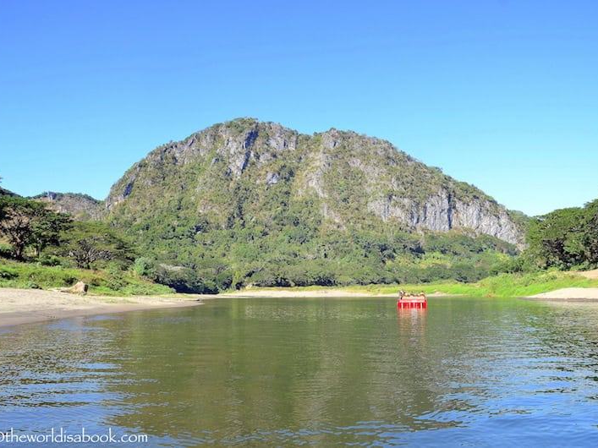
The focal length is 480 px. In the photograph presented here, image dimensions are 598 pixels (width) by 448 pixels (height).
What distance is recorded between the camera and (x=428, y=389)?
1718 cm

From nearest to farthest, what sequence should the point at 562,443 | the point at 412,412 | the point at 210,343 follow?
the point at 562,443, the point at 412,412, the point at 210,343

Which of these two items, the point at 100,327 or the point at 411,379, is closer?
the point at 411,379

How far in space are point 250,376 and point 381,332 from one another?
1982 centimetres

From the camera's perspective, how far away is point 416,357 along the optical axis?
24.5 meters

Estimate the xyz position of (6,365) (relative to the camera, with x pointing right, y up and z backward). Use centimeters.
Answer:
(-1221, -593, -2051)

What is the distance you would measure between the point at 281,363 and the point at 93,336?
1572 centimetres

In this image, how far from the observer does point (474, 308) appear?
68908 mm

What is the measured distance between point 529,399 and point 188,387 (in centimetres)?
1176

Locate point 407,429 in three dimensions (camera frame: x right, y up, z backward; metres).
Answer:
(2.86, -5.43, -12.63)

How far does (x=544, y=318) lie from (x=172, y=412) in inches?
1645

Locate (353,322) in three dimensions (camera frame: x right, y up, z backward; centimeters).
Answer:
(541, -983, -4786)

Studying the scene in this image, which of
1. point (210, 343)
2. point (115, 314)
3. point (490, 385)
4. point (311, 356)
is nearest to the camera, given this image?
point (490, 385)

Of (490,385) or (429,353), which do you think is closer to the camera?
(490,385)

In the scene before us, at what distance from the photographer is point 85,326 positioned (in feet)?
124

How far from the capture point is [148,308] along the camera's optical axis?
67511 mm

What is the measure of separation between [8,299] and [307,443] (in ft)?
143

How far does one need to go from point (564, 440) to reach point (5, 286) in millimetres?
58640

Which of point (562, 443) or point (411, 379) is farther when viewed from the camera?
point (411, 379)

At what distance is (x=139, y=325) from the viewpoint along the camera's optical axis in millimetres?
40434

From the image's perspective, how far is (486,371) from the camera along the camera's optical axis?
2063 centimetres

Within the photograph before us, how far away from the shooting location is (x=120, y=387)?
17.4m

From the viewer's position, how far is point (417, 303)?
73.3m
